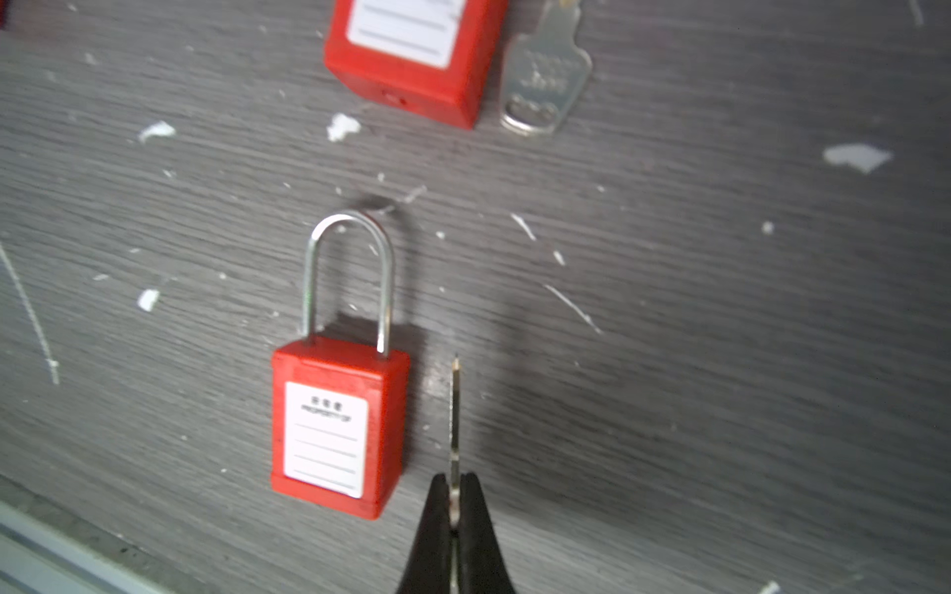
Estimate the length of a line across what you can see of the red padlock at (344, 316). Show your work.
True span ~ 8.7 cm
Edge pixels: (329, 506), (353, 209)
Span in pixels = sqrt((353 - 329)**2 + (506 - 209)**2) = 298 px
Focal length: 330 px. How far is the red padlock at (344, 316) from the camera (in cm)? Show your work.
Distance from the camera = focal length * true span / span in pixels = 330 * 8.7 / 298 = 9.6 cm
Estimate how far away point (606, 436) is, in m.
0.10
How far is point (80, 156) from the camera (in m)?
0.13
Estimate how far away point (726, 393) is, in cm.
9.3
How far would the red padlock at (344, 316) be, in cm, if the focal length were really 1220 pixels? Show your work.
Distance from the camera = focal length * true span / span in pixels = 1220 * 8.7 / 298 = 35.6 cm
